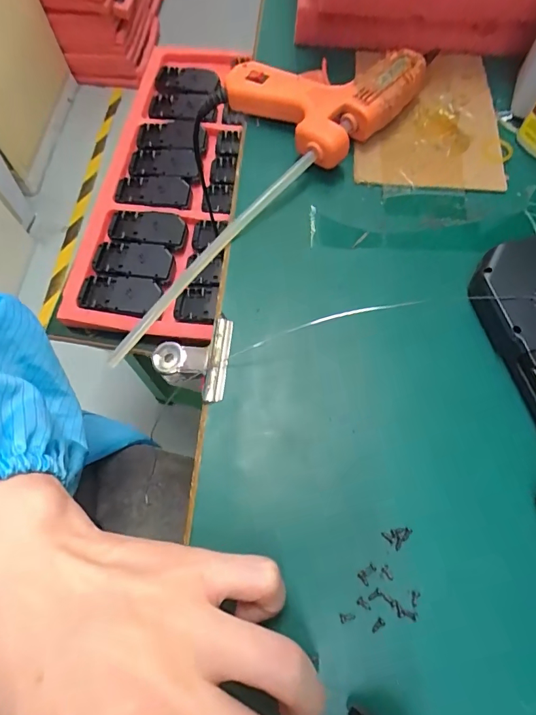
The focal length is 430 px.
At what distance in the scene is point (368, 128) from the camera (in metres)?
0.295

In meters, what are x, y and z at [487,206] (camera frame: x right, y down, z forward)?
(0.146, -0.100, 0.285)

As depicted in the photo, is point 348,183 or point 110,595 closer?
point 110,595

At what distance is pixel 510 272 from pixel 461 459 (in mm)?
111

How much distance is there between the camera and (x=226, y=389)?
236 millimetres

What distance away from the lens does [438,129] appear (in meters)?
0.310

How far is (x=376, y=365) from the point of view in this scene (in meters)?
0.230

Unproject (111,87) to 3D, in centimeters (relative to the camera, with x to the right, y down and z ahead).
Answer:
(-55.5, -95.8, 151.6)

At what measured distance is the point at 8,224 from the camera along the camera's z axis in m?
1.092

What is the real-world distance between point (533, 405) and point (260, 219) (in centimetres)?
19.3

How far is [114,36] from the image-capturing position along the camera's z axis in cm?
142.1

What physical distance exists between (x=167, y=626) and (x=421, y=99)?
0.369m

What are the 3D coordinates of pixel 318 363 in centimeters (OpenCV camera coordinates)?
(2.8, 0.3, 23.3)

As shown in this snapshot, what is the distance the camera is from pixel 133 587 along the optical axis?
6.52 inches

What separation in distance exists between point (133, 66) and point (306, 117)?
4.982 ft

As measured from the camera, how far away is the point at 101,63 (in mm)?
1491

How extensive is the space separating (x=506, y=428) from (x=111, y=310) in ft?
1.678

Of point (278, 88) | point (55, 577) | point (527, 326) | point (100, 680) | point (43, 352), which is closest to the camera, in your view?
point (100, 680)

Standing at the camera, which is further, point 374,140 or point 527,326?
point 374,140

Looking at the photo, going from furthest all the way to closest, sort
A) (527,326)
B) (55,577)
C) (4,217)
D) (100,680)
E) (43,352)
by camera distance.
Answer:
(4,217) > (43,352) > (527,326) > (55,577) > (100,680)

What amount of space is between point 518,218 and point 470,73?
0.144 metres

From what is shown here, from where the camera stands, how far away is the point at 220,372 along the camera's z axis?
23.8cm

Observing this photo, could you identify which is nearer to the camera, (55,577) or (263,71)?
(55,577)
